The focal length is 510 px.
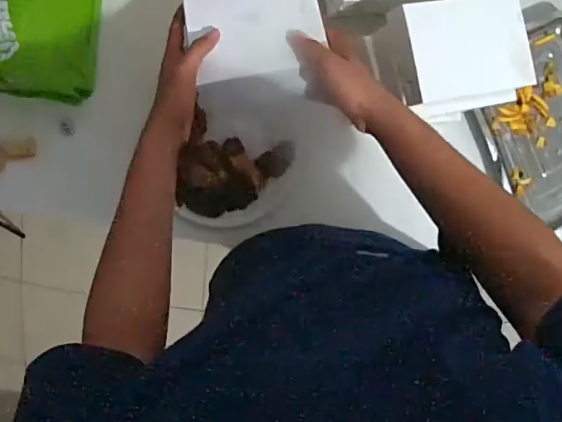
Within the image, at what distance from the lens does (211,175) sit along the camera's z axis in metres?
0.72

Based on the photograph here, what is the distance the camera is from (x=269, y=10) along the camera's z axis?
0.57 m

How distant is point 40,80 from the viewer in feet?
2.09

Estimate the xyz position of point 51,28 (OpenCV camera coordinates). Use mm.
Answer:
(-320, -236, 617)

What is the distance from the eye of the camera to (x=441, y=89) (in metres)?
0.56

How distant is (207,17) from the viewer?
1.880 ft

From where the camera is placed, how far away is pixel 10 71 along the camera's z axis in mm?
612

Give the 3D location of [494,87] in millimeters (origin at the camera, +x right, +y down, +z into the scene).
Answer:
(257, -144, 565)

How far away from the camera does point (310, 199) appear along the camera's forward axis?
729mm

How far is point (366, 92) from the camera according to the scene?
0.51 m

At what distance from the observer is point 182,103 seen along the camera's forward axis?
21.20 inches
